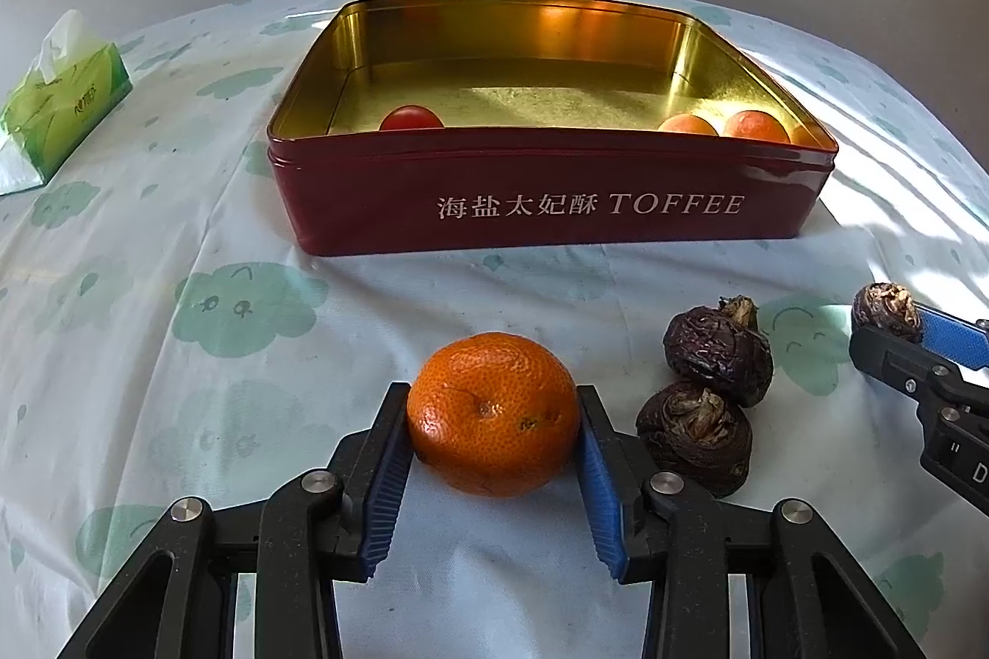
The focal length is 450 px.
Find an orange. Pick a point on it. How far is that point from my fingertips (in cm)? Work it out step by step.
Where the fingertips would meet: at (490, 395), depth ≈ 13.1 cm
Orange: at (490, 402), depth ≈ 9.5 cm
Ahead = object depth - fingertip depth = 9.5 - 13.1 = -3.6 cm
Right of the fingertips ≈ 0.0 cm
Down from the fingertips ≈ -0.8 cm
Straight-line distance = √(ahead² + right² + down²) = √((-3.6)² + 0.0² + (-0.8)²) = 3.7 cm
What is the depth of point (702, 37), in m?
0.249
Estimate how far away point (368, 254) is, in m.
0.166
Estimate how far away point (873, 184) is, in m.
0.226
